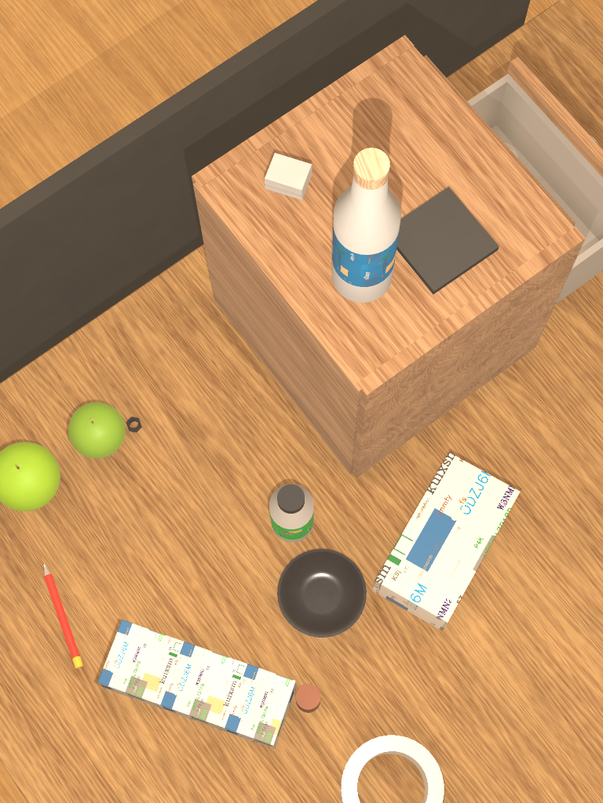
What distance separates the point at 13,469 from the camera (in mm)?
1532

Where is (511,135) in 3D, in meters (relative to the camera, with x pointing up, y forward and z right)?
(0.334, 1.702, 0.263)

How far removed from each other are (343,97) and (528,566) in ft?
1.89

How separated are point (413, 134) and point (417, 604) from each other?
507 mm

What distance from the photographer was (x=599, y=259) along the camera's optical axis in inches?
62.99

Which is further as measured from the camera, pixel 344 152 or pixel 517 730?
pixel 517 730

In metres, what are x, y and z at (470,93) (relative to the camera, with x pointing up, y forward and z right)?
(0.398, 1.758, 0.219)

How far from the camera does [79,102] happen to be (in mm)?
2504

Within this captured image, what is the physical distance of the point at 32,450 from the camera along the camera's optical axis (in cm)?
154.7

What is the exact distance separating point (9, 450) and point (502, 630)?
1.956ft

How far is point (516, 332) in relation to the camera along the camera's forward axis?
1.51 meters

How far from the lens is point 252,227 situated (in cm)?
135.8

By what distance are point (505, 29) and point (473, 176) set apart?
0.65 m

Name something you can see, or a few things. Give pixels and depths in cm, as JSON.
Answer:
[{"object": "bottle", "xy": [366, 230], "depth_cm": 118.7}, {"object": "pen", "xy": [63, 619], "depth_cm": 154.5}]

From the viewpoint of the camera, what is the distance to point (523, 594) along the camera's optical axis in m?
1.56

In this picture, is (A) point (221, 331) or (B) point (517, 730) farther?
(A) point (221, 331)

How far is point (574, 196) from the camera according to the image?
5.435 ft

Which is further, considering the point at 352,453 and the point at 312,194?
the point at 352,453
